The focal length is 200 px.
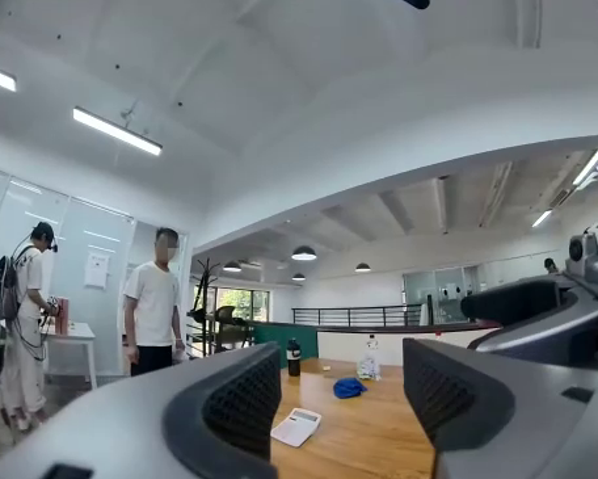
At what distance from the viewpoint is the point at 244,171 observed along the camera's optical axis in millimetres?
3038

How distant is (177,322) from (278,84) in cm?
287.5

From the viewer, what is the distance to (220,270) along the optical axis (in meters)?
5.968

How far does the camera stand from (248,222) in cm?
255.0

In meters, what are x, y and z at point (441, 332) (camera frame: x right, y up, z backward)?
(0.769, -0.527, -0.842)

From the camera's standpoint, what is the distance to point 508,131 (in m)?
0.823

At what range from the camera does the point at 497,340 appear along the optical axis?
0.065 m

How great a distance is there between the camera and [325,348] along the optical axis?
134.5 centimetres

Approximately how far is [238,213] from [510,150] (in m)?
3.068

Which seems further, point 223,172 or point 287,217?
point 223,172

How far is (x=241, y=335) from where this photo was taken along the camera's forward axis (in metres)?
1.677

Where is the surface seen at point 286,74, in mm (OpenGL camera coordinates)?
(-243, 2058, -2094)

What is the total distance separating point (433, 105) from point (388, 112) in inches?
16.71

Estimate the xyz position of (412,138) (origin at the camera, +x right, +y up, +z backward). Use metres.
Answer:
(0.896, 0.853, -1.343)

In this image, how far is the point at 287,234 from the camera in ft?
19.378

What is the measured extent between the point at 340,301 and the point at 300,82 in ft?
20.634

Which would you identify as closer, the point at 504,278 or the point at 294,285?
the point at 504,278

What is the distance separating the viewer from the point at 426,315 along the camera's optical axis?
482.5cm

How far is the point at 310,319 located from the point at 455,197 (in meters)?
6.247

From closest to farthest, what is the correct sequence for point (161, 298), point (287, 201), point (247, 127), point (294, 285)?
point (161, 298)
point (287, 201)
point (247, 127)
point (294, 285)

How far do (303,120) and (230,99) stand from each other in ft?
3.574

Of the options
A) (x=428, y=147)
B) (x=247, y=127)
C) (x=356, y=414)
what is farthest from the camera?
(x=247, y=127)

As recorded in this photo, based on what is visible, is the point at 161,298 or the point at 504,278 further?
the point at 504,278
